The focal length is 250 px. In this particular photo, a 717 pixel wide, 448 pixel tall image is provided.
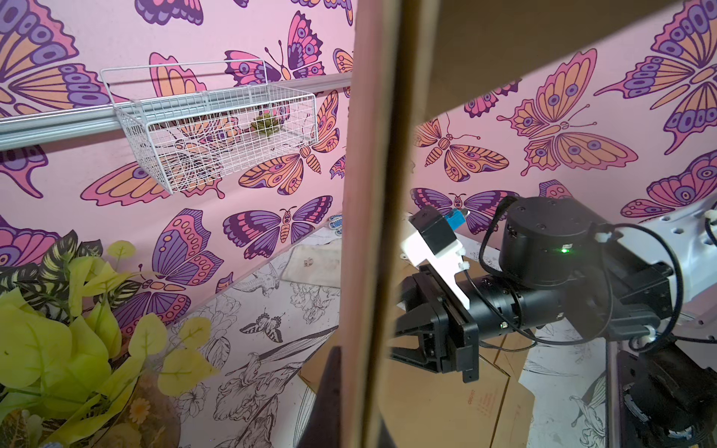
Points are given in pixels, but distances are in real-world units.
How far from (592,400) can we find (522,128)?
0.545 m

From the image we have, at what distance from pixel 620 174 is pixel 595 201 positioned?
0.071 metres

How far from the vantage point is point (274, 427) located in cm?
39.8

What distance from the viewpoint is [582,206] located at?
0.758ft

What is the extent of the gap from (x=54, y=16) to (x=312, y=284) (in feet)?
1.901

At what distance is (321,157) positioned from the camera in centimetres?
77.5

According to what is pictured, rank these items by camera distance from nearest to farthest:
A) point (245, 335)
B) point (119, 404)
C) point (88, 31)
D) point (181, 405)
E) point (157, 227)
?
point (119, 404) < point (88, 31) < point (181, 405) < point (157, 227) < point (245, 335)

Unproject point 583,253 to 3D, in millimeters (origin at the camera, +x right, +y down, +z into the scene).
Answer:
(204, 27, 217)

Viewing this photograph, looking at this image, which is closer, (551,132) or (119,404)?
(119,404)

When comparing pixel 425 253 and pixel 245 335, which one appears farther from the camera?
pixel 245 335

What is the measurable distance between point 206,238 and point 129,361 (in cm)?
31.0

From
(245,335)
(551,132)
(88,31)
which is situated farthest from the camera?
(551,132)

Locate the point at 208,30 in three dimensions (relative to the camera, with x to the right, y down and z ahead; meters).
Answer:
(-0.248, -0.318, 0.452)

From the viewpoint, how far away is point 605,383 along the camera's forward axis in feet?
1.491

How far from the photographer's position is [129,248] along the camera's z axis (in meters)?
0.368

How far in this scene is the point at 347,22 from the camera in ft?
2.232

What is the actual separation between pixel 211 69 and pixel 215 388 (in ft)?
1.786

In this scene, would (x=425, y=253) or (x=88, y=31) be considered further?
(x=88, y=31)

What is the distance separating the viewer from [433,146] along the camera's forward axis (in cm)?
80.0

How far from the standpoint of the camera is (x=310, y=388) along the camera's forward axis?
441mm

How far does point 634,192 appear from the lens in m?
0.552

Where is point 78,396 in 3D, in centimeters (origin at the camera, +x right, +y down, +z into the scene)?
(-30.1, 18.7, 28.2)

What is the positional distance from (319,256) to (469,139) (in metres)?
0.531
